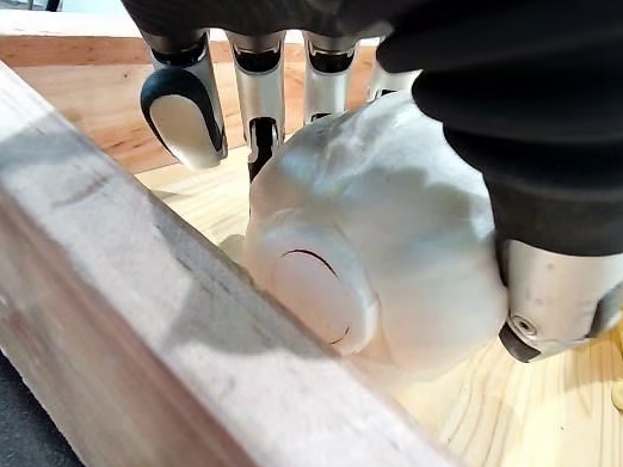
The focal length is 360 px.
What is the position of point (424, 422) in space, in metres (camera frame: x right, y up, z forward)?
(0.036, -0.060, 0.116)

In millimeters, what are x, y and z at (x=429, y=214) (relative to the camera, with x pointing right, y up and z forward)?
(22, 4, 69)

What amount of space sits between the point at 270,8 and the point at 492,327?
83mm

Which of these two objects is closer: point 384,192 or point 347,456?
point 347,456

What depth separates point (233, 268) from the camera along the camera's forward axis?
67mm

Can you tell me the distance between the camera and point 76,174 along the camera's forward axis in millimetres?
72

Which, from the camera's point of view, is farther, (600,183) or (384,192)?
(384,192)

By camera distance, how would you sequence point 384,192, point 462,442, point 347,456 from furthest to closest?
point 462,442 → point 384,192 → point 347,456

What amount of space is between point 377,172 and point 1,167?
7.3 cm

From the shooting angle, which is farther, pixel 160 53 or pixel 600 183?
pixel 160 53

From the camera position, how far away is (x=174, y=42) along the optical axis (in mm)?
84

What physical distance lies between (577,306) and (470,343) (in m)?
0.022

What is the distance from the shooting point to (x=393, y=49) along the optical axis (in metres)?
0.056

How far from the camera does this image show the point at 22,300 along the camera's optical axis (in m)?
0.083

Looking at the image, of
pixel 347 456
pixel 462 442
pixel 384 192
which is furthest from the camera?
pixel 462 442

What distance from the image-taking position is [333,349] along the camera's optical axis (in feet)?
0.204

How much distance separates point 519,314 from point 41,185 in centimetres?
10.3

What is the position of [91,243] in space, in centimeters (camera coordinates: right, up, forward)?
(-3.8, -0.2, 6.2)

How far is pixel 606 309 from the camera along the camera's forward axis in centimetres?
7.4

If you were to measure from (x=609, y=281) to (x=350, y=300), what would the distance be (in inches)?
1.87

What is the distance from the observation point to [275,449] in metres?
0.048

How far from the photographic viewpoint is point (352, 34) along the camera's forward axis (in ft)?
0.217

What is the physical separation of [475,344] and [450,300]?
1.9 centimetres
